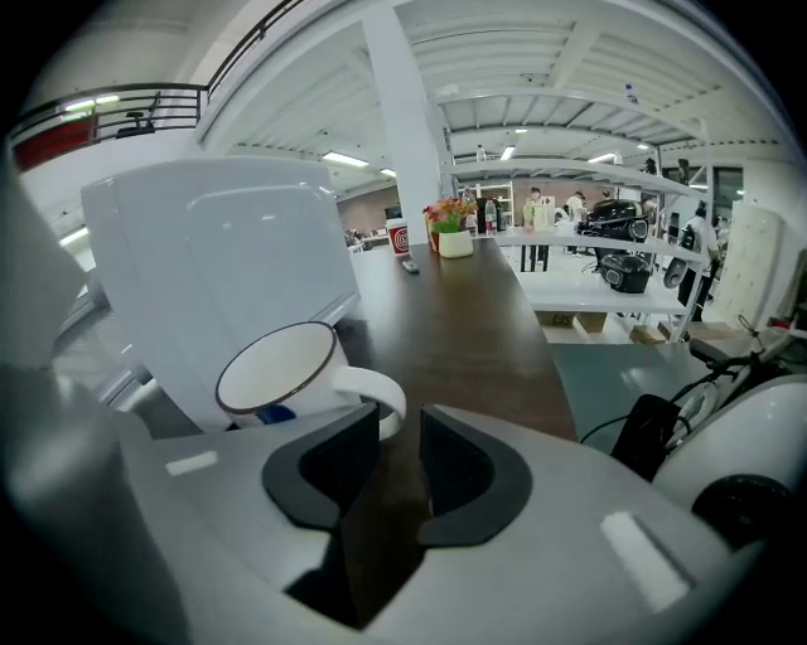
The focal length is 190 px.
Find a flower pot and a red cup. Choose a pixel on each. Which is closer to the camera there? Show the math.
Flower pot: pixel (453, 239), depth: about 53.8 cm
Red cup: pixel (396, 234), depth: about 67.9 cm
Depths: 53.8 < 67.9
Answer: flower pot
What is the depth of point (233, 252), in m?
0.137
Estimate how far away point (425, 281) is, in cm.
42.2
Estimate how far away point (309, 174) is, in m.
0.214
